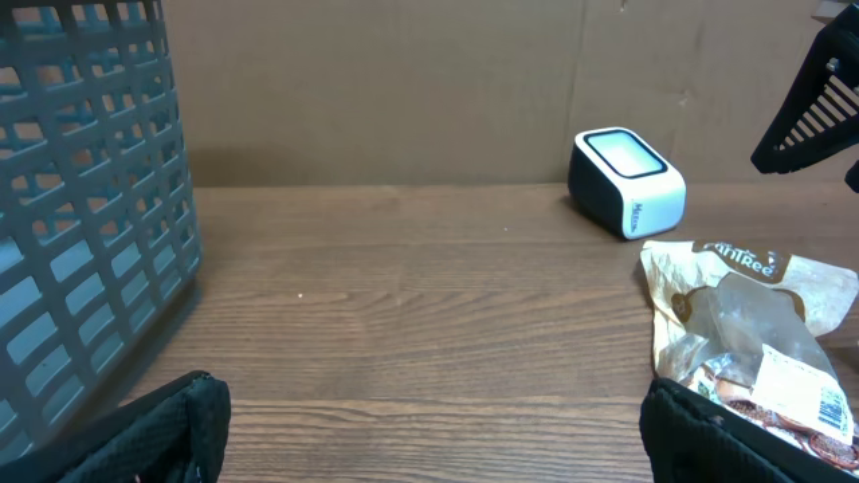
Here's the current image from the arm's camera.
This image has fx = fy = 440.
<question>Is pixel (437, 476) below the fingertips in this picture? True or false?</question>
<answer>True.</answer>
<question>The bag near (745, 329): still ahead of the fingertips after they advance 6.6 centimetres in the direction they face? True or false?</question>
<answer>True.</answer>
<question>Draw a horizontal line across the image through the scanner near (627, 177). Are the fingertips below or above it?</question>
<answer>Below.</answer>
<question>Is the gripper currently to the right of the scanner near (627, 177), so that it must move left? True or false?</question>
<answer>False.</answer>
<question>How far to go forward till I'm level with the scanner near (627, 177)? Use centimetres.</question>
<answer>~37.8 centimetres.</answer>
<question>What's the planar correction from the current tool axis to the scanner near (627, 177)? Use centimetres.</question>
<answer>21.0 centimetres right, 7.1 centimetres down.</answer>
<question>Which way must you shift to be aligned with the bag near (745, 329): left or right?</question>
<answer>Right.</answer>
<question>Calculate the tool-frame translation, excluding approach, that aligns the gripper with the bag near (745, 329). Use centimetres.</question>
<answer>20.9 centimetres right, 10.6 centimetres down.</answer>
